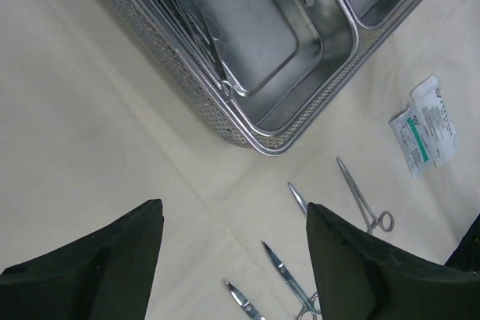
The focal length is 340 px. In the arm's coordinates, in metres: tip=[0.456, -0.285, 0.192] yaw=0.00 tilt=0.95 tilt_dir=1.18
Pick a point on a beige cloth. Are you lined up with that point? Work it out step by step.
Beige cloth: pixel (58, 136)
Going straight down, the gripper lands at: (146, 183)
Error right in the picture ≈ -0.068 m
Error up in the picture ≈ 0.039 m
Picture right, in the arm's axes = (cos(yaw), sin(yaw)) = (cos(0.00), sin(0.00)) = (1.000, 0.000)
Picture up, in the arm's axes = (-sin(yaw), cos(yaw)) = (0.000, 1.000)
Move = error right × picture right + error up × picture up = -0.068 × (1.000, 0.000) + 0.039 × (0.000, 1.000) = (-0.068, 0.039) m
Goal = tip + move = (0.456, -0.285) + (-0.068, 0.039) = (0.388, -0.246) m
Distance to move = √((-0.068)² + 0.039²) = 0.078 m
Lined up (within 0.02 m)? 0.078 ≥ 0.02, so no
